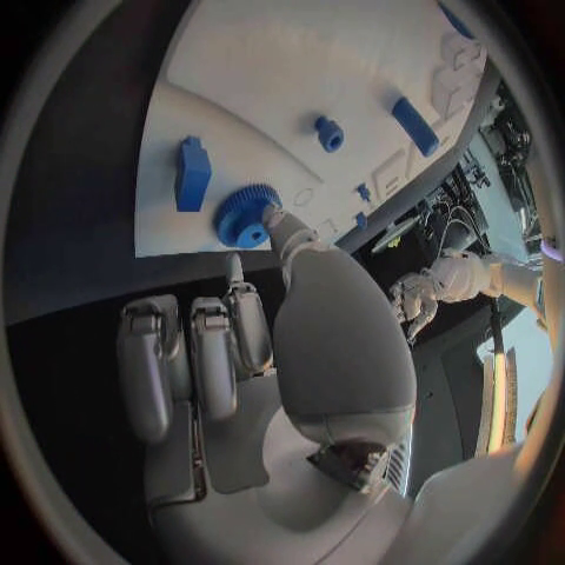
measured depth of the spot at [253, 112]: 5.8 cm
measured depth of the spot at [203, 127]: 6.2 cm
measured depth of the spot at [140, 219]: 8.2 cm
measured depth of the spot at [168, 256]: 13.3 cm
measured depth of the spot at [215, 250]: 16.7 cm
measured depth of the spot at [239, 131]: 7.2 cm
